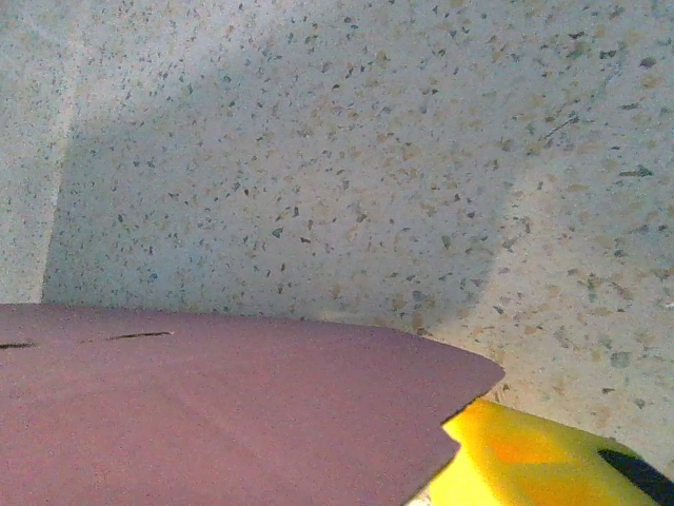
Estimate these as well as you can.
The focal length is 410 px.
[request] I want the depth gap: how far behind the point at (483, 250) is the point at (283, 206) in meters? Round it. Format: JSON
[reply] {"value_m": 0.04}
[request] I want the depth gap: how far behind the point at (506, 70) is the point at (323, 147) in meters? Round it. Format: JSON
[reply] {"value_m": 0.03}
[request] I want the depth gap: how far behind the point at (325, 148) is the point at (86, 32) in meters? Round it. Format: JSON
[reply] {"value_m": 0.09}
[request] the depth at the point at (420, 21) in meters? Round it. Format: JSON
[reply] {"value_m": 0.11}
